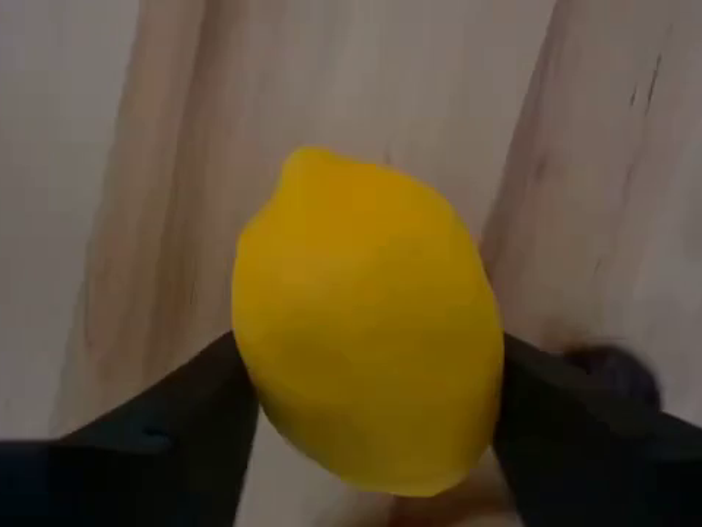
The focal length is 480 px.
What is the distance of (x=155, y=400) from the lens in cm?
6.8

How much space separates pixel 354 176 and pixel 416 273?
2.1cm

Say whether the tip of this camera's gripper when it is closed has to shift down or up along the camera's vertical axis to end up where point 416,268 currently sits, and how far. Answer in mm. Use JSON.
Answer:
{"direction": "up", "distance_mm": 19}

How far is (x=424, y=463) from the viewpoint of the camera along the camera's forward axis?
8.1 centimetres

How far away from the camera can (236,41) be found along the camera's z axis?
109 millimetres

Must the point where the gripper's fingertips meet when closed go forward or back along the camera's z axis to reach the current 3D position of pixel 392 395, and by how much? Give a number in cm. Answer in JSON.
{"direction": "back", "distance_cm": 3.1}

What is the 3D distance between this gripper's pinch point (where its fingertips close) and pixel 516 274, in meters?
0.046

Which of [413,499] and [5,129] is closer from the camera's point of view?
[5,129]

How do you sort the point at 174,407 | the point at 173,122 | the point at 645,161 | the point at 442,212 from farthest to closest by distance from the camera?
the point at 645,161
the point at 173,122
the point at 442,212
the point at 174,407

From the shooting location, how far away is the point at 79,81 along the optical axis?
10.5cm

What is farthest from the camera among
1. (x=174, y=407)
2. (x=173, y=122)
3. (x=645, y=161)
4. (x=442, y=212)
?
(x=645, y=161)

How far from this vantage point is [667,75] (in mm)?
127

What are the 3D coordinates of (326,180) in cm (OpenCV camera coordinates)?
(-0.4, -1.5, 8.6)

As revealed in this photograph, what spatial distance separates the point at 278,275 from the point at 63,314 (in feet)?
0.216

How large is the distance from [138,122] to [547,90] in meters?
0.101

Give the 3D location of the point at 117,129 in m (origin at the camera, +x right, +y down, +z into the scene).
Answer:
(-0.054, -0.031, 0.107)

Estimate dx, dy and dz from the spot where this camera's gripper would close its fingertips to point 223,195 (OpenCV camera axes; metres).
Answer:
(-0.037, -0.037, 0.003)

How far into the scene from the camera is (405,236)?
8.0 cm

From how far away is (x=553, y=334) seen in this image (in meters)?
0.132

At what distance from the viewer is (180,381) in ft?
0.245

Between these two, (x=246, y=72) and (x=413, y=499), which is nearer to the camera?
(x=246, y=72)

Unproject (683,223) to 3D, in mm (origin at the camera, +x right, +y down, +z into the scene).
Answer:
(92, -11, 133)

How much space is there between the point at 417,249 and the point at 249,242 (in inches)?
1.22

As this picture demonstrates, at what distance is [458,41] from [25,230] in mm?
113

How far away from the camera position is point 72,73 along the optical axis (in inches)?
4.10

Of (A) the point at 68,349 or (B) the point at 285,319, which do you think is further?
(A) the point at 68,349
